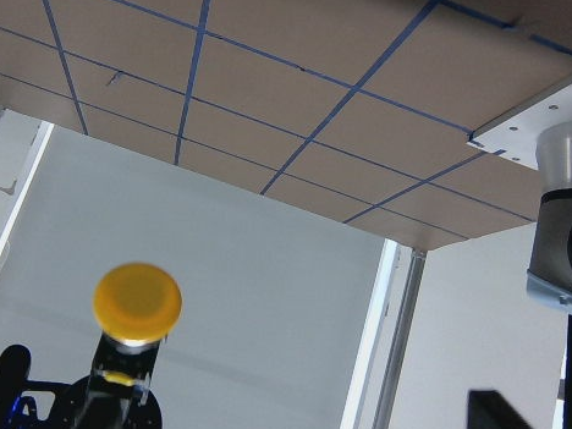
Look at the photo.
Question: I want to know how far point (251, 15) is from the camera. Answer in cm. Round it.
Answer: Roughly 73 centimetres

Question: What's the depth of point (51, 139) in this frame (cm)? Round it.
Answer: Roughly 243 centimetres

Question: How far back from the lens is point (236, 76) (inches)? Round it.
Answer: Roughly 35 inches

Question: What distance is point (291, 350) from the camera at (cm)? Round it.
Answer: Roughly 251 centimetres

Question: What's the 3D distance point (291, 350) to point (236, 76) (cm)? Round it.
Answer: Roughly 181 centimetres

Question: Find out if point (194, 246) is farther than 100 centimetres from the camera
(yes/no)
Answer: Yes

